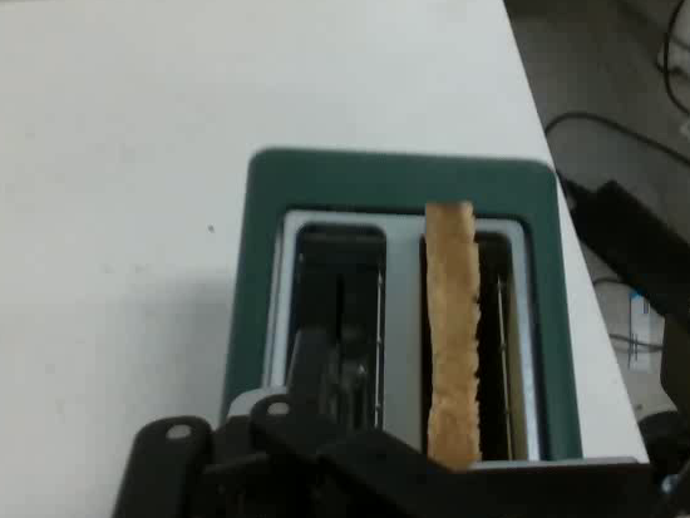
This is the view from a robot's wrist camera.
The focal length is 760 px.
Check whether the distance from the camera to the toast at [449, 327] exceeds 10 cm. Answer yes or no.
Yes
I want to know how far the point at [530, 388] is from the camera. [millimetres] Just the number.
269
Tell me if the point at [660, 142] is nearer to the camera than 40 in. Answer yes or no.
No
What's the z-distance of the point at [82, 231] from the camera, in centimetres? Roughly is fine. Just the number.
49
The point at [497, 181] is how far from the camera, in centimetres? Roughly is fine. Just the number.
31
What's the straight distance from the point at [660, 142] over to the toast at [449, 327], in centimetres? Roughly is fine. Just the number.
120
